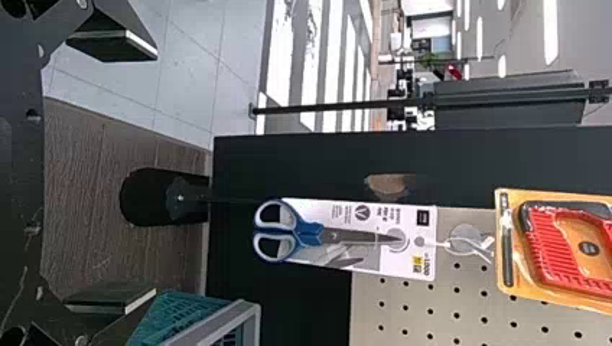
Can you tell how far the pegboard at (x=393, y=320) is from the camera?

Close to 15.4 in.

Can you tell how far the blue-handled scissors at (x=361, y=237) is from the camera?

Close to 13.0 in.

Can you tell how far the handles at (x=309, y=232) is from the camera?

Close to 13.8 in.

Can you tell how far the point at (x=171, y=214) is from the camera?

Close to 18.0 in.

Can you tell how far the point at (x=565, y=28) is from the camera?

Close to 104.6 in.

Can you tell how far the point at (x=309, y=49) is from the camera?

Close to 116.2 in.

